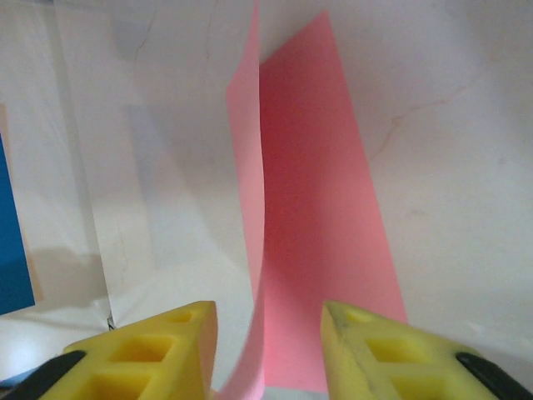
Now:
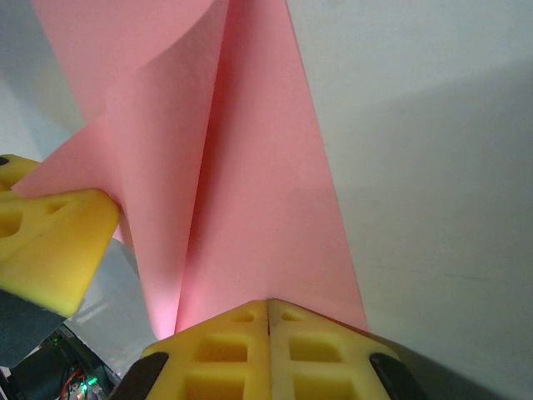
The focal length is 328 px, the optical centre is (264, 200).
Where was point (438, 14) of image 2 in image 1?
[452, 230]
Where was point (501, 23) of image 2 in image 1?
[471, 238]
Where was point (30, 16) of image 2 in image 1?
[238, 166]
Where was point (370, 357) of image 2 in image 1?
on the gripper
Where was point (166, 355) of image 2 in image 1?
on the gripper
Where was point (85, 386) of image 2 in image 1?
out of view
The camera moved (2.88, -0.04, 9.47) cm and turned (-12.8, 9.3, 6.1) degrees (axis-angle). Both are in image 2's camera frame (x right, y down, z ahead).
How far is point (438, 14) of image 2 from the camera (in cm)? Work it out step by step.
In image 1: (452, 230)
Lens distortion: small
Without the rotation = (452, 230) rotated by (12.8, -9.3, -6.1) degrees = (386, 141)
Disparity in y = 141 - 14 = 127 px
Pixels from centre = 141 - 200 = -59 px
Depth = (focal length * move down - pixels from centre * move ahead) / disparity = (328 * (-0.04) - (-59) * 9.47) / 127 = (-13.12 - (-558.73)) / 127 = 545.61 / 127 = 4.3 cm
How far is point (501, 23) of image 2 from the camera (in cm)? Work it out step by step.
In image 1: (471, 238)
Lens distortion: small
Without the rotation = (471, 238) rotated by (12.8, -9.3, -6.1) degrees = (403, 146)
Disparity in y = 146 - 23 = 123 px
Pixels from centre = 146 - 200 = -54 px
Depth = (focal length * move down - pixels from centre * move ahead) / disparity = (328 * (-0.04) - (-54) * 9.47) / 123 = (-13.12 - (-511.38)) / 123 = 498.26 / 123 = 4.1 cm
